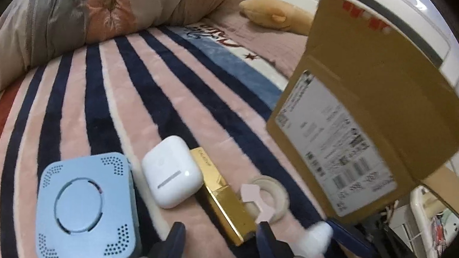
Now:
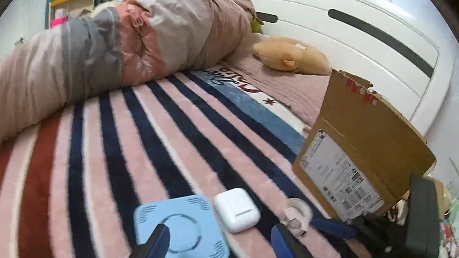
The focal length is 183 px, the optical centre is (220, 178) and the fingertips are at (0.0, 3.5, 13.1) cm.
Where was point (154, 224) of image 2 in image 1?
[56, 190]
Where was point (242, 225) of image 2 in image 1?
[176, 195]
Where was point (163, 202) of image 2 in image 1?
[72, 162]
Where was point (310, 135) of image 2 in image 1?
[291, 81]
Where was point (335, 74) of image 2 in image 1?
out of view
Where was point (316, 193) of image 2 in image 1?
[297, 161]
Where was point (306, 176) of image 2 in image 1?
[283, 137]
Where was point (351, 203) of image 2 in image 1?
[346, 180]
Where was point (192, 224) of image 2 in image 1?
[98, 194]
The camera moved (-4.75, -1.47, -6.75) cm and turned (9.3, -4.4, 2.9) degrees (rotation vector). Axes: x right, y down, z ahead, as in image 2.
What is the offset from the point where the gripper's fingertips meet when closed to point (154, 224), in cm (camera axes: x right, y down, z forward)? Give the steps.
Match in image 1: (56, 190)
Lens distortion: too large to triangulate
Depth by eye ~ 16.4 cm
Right of the camera ~ -6.3 cm
Down from the camera ~ 4.4 cm
From the fingertips = (right, down, depth) - fingertips = (-6.3, 4.4, 16.4) - (0.0, 3.5, 13.1) = (-6.3, 0.9, 3.3) cm
Would the fingertips close on that exact spot? no
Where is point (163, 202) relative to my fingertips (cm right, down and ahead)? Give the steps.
Match in image 1: (72, 162)
Lens distortion: too large to triangulate
Depth by eye ~ 18.0 cm
Right of the camera ~ -5.8 cm
Down from the camera ~ 2.5 cm
From the fingertips = (right, down, depth) - fingertips = (-5.8, 2.5, 18.0) - (0.0, 3.5, 13.1) = (-5.8, -1.0, 4.9) cm
Would the fingertips close on that exact spot? no
